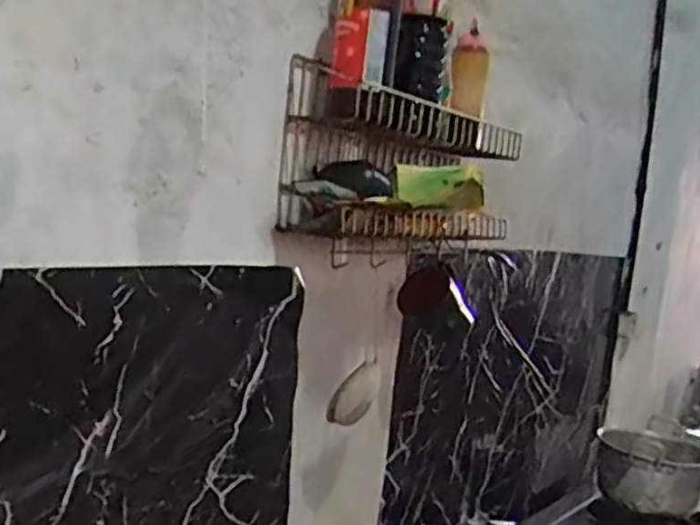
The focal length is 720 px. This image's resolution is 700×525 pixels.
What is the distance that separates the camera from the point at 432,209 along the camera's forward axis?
876 mm

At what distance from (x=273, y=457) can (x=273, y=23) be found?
48.3cm

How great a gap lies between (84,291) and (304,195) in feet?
0.849

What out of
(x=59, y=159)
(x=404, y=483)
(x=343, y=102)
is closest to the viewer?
(x=59, y=159)

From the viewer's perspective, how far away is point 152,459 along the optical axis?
2.372 feet

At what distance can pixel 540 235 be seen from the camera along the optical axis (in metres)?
1.408

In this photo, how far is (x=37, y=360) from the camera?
2.014 feet

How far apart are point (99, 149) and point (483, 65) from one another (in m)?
0.521

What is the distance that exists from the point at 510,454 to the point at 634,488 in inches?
11.37

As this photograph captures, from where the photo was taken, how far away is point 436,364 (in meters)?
1.135

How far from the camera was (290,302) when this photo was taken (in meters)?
0.837

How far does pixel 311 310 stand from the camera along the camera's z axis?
2.823ft

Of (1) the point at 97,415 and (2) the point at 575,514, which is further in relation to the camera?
(2) the point at 575,514

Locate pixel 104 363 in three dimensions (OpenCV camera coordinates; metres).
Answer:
(-0.226, 0.093, 0.666)

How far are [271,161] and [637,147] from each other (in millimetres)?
1041

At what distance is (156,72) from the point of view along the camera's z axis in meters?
0.661

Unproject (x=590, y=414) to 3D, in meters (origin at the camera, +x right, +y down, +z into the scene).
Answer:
(0.547, 0.345, 1.648)

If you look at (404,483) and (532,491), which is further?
(532,491)

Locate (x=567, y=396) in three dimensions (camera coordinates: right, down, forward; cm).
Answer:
(46.2, 28.6, 154.3)

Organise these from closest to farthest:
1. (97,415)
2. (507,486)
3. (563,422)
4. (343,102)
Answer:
(97,415), (343,102), (507,486), (563,422)

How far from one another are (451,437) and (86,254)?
0.779 m

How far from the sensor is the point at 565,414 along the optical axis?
5.112 ft

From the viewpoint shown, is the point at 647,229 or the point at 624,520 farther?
the point at 647,229
